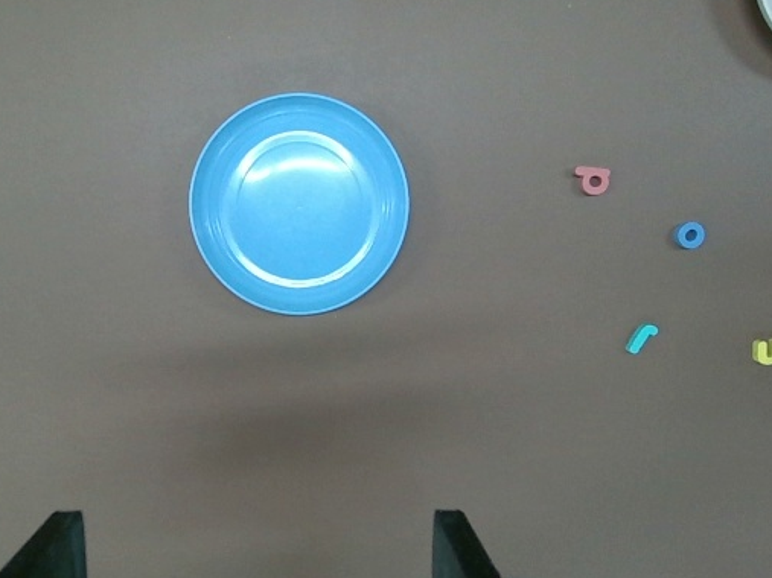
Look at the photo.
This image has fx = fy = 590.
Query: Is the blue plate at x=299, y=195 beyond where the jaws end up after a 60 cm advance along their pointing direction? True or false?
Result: False
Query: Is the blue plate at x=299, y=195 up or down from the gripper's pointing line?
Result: Up
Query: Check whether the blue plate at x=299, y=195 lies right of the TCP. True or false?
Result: True
